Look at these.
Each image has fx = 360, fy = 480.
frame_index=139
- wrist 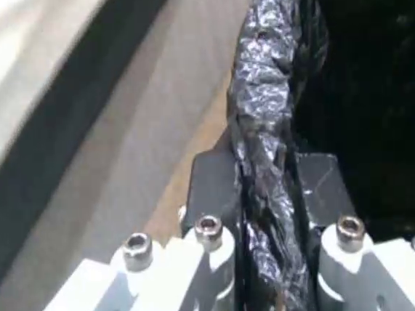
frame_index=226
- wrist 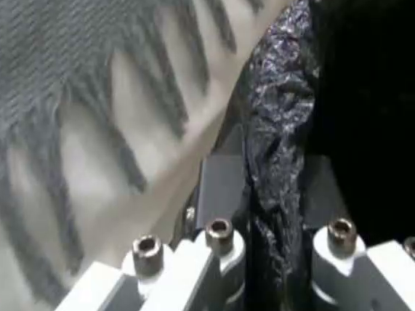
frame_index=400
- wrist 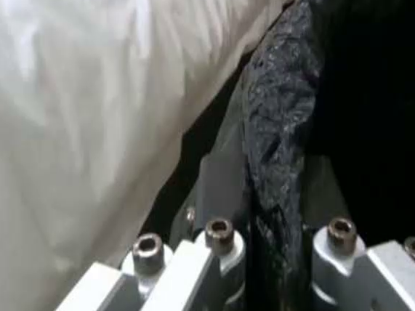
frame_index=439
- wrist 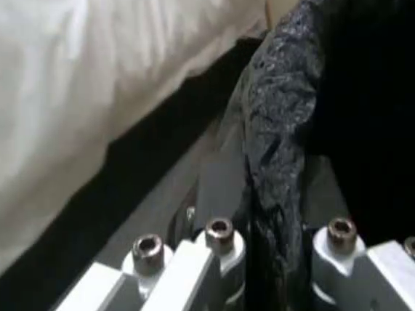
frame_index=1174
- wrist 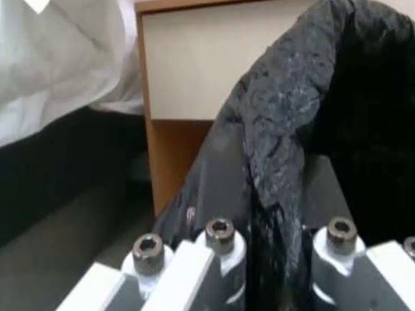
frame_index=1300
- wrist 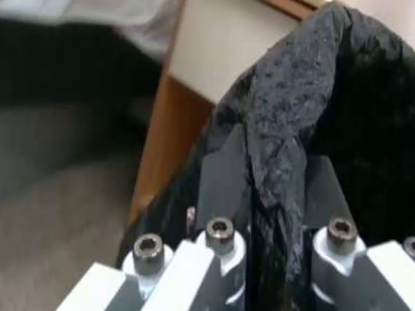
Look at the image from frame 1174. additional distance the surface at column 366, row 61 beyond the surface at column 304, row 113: 4.4 cm
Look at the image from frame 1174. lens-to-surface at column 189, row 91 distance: 63.5 cm
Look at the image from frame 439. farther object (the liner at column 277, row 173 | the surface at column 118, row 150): the surface at column 118, row 150
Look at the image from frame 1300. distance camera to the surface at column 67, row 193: 76.0 cm
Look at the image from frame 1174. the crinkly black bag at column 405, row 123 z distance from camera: 18.7 cm
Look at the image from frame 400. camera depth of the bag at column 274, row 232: 9.8 cm
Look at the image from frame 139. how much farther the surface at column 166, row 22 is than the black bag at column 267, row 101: 30.0 cm
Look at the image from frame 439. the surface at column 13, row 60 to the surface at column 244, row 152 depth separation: 28.6 cm
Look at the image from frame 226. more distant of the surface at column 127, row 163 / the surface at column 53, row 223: the surface at column 127, row 163
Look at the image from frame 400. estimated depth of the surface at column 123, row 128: 41.1 cm
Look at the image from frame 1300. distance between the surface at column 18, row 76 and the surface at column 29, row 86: 2.8 cm
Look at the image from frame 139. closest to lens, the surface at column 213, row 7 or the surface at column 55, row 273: the surface at column 55, row 273
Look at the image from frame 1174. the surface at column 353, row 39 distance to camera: 15.5 cm
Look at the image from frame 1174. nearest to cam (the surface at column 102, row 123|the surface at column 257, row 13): the surface at column 257, row 13
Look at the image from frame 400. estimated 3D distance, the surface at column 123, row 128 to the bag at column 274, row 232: 33.5 cm
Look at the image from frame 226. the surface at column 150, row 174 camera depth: 31.7 cm
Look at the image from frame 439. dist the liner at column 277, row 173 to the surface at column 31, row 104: 37.9 cm
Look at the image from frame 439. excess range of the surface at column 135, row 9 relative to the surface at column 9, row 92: 19.4 cm
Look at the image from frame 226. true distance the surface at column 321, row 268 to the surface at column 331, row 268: 0.3 cm
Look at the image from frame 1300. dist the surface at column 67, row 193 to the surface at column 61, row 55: 26.9 cm
